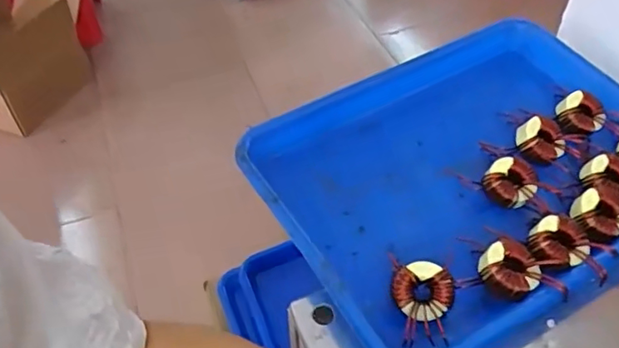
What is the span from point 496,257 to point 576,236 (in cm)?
6.9

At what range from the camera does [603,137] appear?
488mm

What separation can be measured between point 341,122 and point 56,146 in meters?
1.657

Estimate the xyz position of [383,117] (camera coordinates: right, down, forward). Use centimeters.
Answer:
(6.9, -5.3, 51.9)

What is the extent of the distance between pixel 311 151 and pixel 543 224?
8.04 inches

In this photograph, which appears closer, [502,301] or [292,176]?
[502,301]

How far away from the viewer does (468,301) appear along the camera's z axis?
391 millimetres

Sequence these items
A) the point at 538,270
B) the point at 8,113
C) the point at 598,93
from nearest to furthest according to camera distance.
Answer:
the point at 538,270 → the point at 598,93 → the point at 8,113

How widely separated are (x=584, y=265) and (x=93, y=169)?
70.80 inches

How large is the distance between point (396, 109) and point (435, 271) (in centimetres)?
19.2

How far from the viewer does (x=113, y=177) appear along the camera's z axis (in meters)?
1.932

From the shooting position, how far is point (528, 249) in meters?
0.391

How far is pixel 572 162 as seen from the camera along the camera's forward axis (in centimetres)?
46.7

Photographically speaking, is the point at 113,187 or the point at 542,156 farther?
the point at 113,187

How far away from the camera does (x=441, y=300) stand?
1.224 ft

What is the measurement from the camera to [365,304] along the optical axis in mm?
388

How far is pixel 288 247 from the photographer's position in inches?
31.55

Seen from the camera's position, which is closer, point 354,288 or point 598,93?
point 354,288

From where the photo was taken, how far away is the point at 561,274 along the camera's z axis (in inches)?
15.01

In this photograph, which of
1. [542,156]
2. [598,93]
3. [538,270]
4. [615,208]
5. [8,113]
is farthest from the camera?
[8,113]

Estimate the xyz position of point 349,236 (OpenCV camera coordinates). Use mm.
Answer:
(32, 50, 438)

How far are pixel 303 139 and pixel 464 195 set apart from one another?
0.149m

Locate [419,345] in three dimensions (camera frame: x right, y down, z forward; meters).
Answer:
(0.071, 0.111, 0.358)
